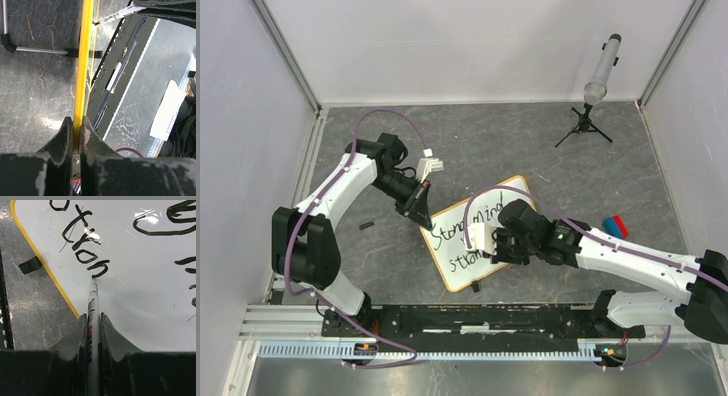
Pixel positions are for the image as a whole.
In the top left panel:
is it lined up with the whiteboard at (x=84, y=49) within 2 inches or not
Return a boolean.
False
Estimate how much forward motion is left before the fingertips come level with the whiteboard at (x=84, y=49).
7 millimeters.
